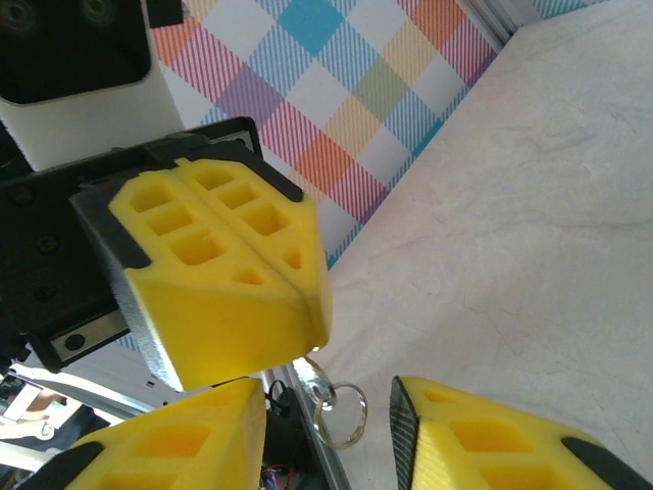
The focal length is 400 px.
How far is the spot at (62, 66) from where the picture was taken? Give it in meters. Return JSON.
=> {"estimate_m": 0.11}
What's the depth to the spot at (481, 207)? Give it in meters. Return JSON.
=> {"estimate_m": 0.52}
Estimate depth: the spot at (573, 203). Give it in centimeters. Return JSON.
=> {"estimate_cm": 41}
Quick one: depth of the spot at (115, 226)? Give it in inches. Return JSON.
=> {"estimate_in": 4}
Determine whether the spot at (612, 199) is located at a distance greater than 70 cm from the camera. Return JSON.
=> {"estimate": false}
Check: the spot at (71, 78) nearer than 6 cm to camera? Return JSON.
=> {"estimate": false}
